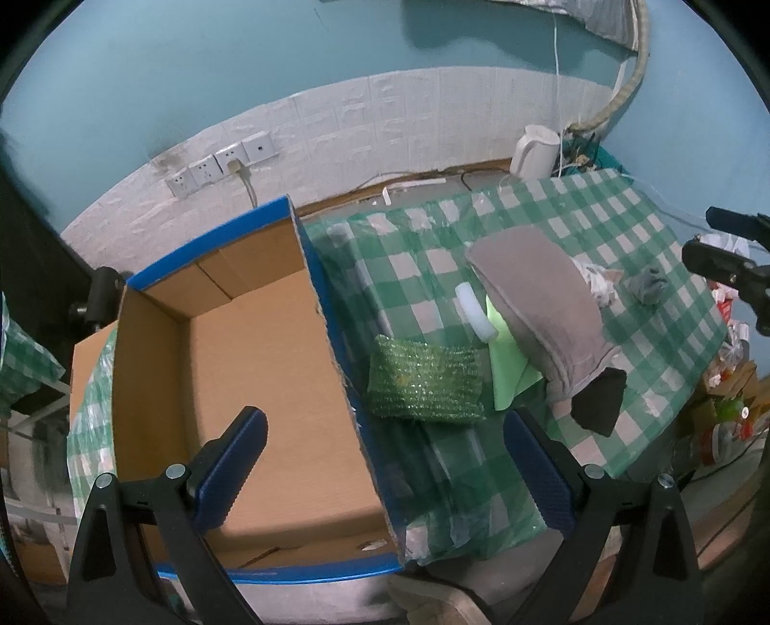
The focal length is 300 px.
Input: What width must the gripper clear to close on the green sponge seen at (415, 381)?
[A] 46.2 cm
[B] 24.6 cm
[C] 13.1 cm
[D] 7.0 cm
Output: D
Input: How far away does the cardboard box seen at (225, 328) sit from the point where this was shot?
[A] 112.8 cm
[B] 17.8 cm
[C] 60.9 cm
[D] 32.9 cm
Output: D
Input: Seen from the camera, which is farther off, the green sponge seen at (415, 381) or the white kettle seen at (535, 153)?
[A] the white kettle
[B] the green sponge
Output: A
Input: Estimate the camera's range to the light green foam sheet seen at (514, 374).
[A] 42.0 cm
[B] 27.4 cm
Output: B
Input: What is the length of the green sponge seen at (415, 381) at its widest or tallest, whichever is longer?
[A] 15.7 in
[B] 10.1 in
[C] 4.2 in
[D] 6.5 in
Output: C
